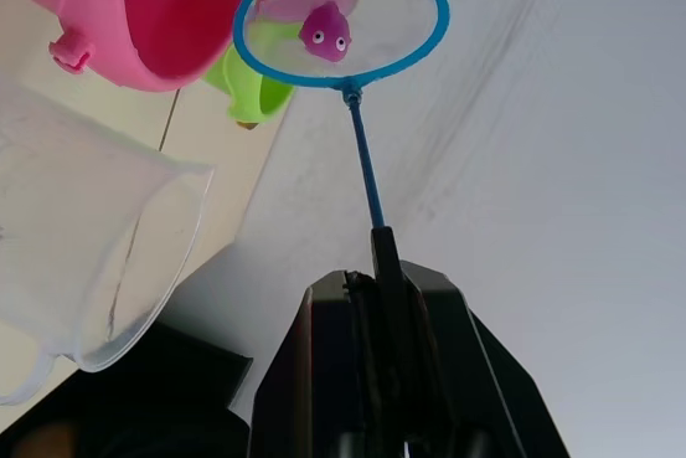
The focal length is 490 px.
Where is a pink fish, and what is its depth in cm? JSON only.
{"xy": [325, 32], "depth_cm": 17.9}
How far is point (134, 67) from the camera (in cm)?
18.1
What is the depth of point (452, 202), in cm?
77.1
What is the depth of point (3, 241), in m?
0.188
